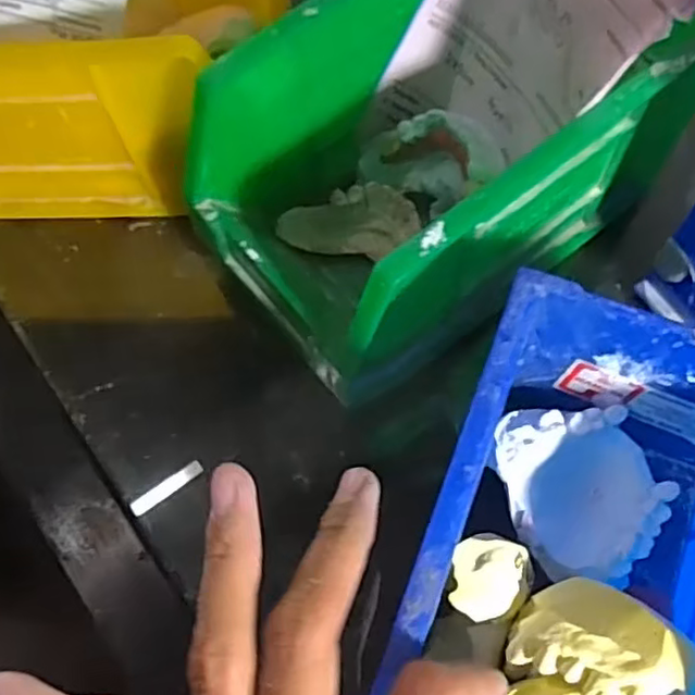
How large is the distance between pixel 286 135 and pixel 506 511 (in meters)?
0.162

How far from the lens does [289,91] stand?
272mm

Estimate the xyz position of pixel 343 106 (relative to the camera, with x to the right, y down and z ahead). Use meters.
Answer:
(-0.001, -0.090, 0.295)

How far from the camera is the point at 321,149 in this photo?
1.008 feet

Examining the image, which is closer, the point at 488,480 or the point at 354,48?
the point at 488,480

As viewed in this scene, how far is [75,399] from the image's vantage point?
299 millimetres

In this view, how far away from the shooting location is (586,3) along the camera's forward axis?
243 mm

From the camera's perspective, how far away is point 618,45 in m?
0.234

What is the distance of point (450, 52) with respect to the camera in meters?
0.298

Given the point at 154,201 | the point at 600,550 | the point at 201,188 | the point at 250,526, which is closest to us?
the point at 250,526

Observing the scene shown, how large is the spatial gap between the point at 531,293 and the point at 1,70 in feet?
0.646

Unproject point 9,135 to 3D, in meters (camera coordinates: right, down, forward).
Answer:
(-0.129, -0.078, 0.292)

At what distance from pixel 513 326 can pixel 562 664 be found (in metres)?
0.095

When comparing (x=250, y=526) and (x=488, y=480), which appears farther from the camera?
(x=488, y=480)

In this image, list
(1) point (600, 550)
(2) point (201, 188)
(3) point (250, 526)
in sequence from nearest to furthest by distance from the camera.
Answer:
(3) point (250, 526) < (1) point (600, 550) < (2) point (201, 188)

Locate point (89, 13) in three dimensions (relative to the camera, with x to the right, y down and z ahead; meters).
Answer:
(-0.096, -0.121, 0.292)

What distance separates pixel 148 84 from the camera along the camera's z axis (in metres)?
0.269

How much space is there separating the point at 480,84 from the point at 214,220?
116mm

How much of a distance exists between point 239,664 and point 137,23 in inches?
11.18

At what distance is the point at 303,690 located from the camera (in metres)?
0.149

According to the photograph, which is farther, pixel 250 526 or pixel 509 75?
pixel 509 75

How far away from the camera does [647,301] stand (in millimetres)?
297

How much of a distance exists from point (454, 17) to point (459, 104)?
30 mm
